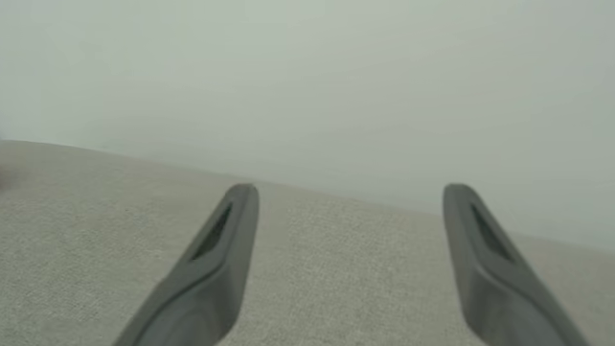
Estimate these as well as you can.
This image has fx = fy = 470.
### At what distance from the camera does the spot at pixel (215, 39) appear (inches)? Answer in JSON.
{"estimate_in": 27.1}

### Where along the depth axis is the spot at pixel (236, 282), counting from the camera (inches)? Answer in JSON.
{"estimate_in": 3.5}

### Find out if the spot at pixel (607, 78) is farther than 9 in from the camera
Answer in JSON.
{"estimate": true}

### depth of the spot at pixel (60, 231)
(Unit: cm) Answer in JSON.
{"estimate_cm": 40.7}

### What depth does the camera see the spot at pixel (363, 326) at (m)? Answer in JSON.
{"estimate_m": 0.298}

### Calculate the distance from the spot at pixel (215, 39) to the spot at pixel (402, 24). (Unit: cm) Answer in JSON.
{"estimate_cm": 27.7}

